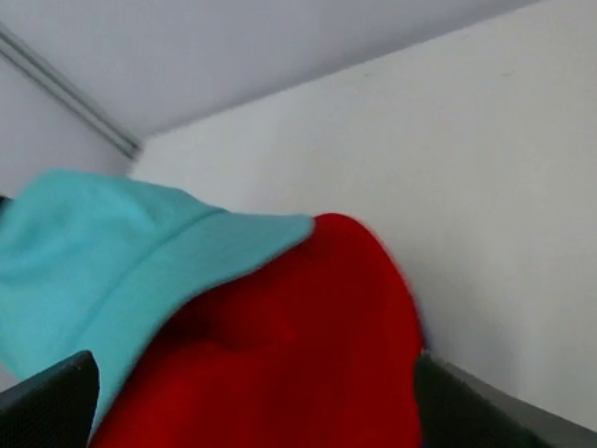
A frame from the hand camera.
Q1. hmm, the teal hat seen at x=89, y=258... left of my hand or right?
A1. left

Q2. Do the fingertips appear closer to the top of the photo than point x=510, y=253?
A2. no

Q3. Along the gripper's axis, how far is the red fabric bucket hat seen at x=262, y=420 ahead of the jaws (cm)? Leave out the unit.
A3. 3.8

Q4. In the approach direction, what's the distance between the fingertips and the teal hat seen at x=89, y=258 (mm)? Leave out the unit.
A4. 99

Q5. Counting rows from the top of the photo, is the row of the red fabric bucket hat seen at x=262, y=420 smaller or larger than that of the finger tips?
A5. larger

